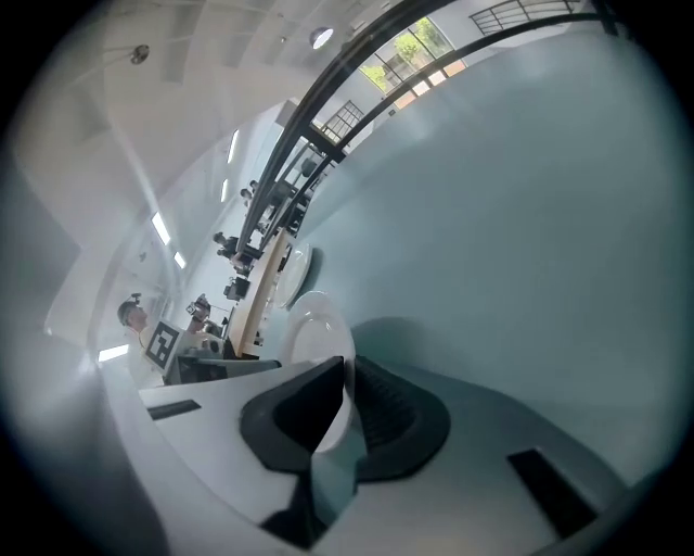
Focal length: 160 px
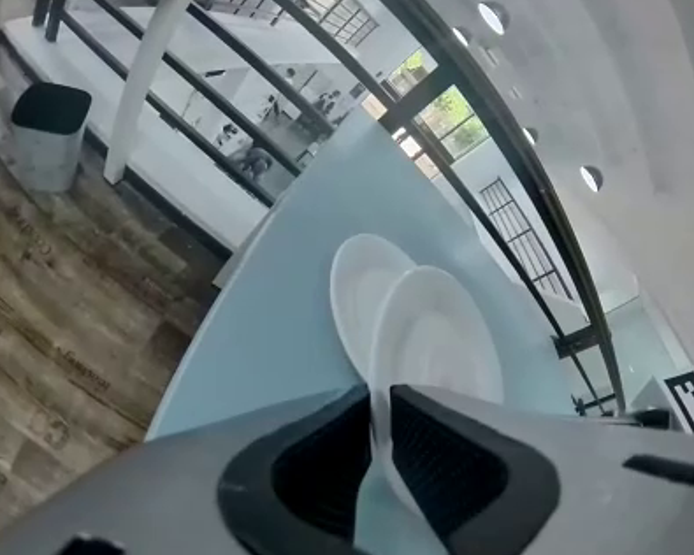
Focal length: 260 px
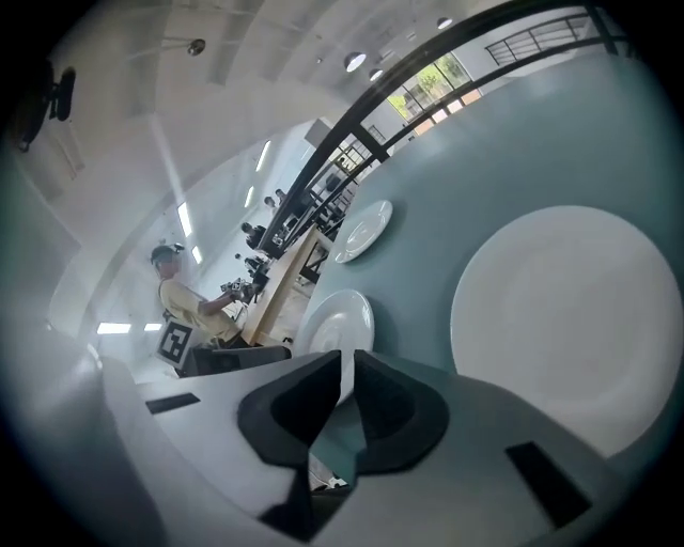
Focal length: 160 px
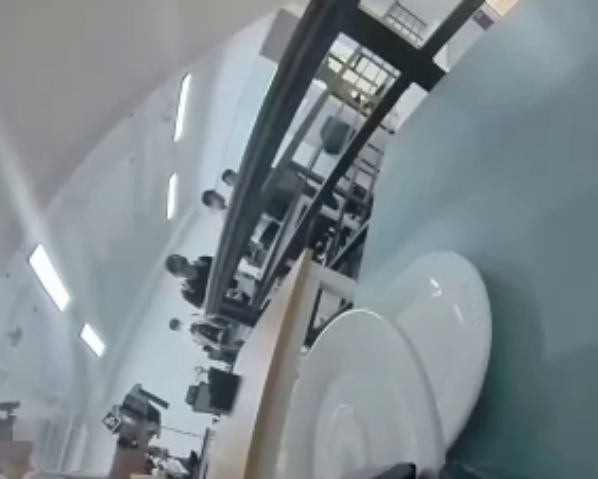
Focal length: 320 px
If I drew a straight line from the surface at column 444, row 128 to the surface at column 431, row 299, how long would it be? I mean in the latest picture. 237 millimetres
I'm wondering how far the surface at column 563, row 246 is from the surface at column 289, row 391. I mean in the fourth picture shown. 752 millimetres
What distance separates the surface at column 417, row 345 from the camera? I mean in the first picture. 105 millimetres
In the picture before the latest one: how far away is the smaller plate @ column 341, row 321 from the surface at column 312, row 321 57 millimetres
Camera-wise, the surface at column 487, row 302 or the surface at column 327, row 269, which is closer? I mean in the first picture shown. The surface at column 487, row 302
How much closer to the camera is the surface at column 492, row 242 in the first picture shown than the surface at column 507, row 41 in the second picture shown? 3500 millimetres
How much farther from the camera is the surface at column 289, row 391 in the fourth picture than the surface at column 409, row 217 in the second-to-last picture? 528 millimetres
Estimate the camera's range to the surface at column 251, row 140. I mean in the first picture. 3566 millimetres
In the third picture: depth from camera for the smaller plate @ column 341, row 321 214 millimetres
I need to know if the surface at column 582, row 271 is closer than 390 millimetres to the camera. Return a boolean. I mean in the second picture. False
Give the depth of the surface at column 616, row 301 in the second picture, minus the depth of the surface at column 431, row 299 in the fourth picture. 3434 millimetres
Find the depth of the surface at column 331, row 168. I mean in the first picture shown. 3146 millimetres
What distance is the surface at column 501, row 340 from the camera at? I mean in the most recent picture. 127 millimetres
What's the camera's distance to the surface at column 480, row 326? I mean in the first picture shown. 79 millimetres
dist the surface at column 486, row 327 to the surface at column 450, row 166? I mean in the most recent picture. 196 millimetres
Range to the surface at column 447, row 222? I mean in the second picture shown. 502 millimetres
